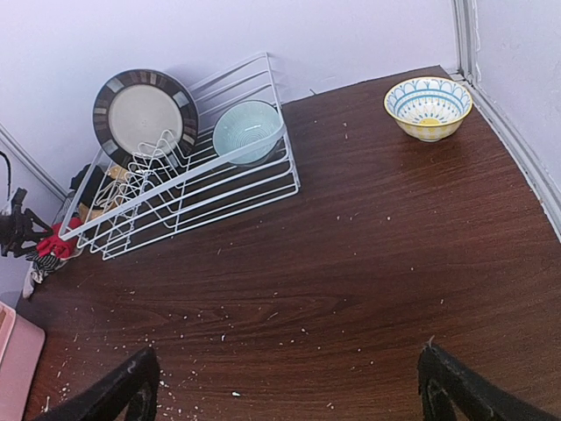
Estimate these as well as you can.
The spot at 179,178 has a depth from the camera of 336 mm.
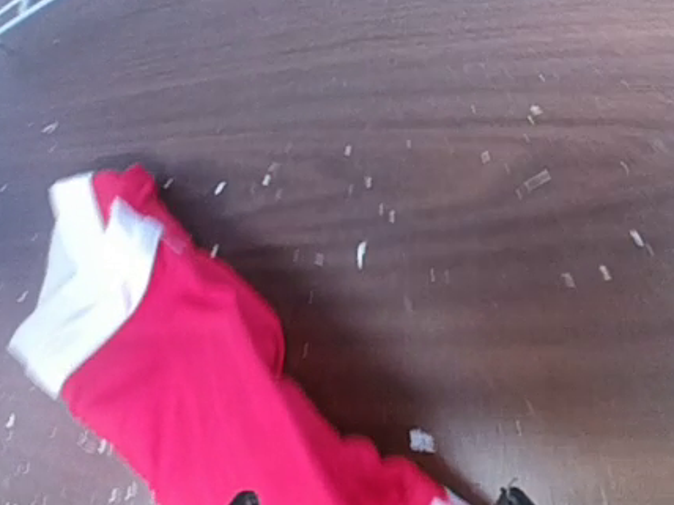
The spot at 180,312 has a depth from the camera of 189 mm.
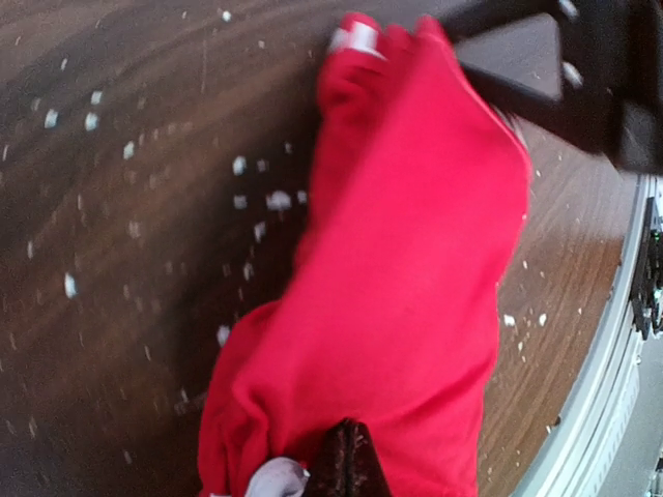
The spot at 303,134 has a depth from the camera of 101 mm.
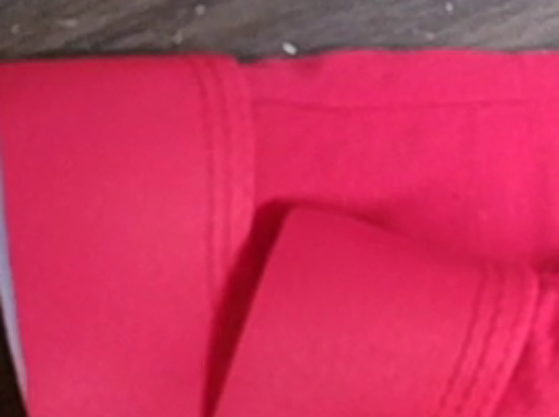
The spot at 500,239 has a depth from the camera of 119 mm.
